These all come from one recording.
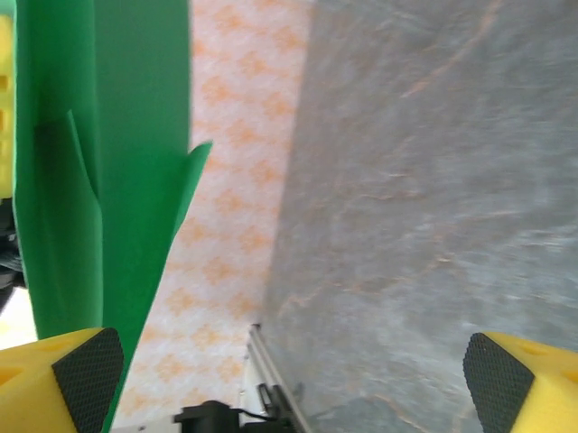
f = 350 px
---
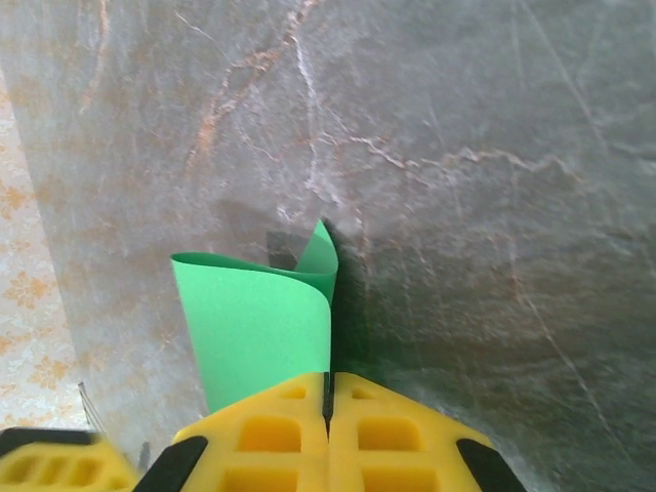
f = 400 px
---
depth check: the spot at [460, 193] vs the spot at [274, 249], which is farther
spot at [274, 249]
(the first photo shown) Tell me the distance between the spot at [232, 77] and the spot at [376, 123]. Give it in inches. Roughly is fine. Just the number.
16
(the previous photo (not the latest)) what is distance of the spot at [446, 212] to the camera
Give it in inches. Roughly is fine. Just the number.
11
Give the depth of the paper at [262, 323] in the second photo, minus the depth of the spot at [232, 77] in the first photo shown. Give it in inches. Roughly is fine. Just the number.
-23
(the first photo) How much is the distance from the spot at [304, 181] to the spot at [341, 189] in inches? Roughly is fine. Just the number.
6
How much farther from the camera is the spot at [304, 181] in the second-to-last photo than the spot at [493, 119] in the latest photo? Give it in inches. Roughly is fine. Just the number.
20
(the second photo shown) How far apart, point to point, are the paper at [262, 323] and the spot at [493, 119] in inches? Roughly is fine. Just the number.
3
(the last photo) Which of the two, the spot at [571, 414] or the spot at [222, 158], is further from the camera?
spot at [222, 158]
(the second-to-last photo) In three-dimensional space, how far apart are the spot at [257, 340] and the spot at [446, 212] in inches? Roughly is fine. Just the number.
21
